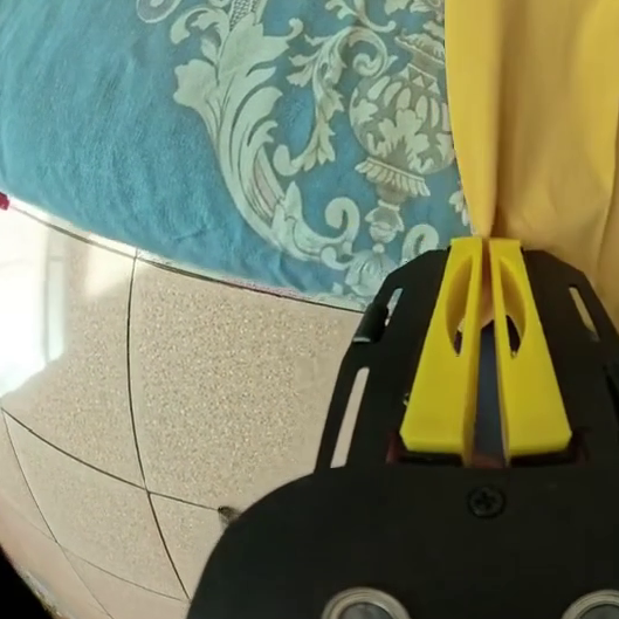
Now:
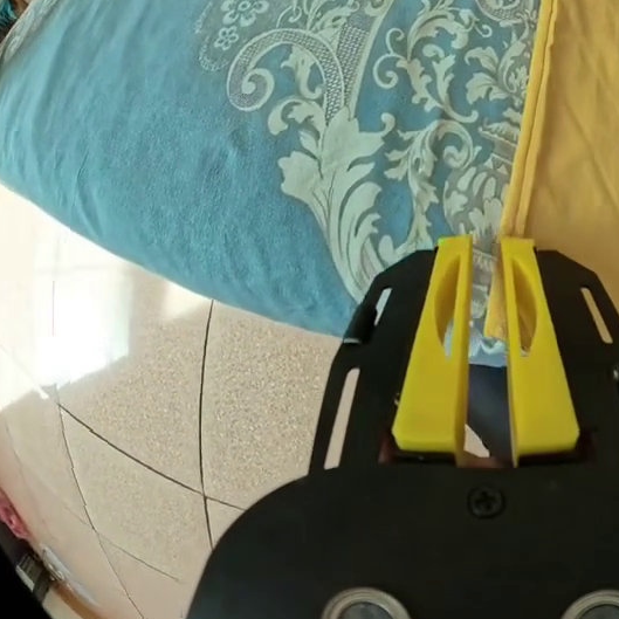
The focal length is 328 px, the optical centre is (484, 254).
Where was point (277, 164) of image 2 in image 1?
[174, 72]
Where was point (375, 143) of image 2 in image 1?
[278, 47]
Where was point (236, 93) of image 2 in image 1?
[145, 6]
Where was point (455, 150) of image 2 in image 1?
[368, 58]
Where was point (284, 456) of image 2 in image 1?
[218, 441]
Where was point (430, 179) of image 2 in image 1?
[336, 86]
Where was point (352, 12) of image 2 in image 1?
out of view
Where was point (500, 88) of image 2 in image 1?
[422, 1]
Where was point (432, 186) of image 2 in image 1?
[338, 93]
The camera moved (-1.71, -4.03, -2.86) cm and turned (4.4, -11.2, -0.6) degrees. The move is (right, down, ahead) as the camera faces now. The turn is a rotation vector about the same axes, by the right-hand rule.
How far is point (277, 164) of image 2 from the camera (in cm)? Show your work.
Match in image 1: (174, 72)
Lens distortion: too large to triangulate
Estimated depth ~ 20.3 cm
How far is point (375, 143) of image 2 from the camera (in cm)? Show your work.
Match in image 1: (278, 47)
Lens distortion: too large to triangulate
Estimated depth ~ 22.3 cm
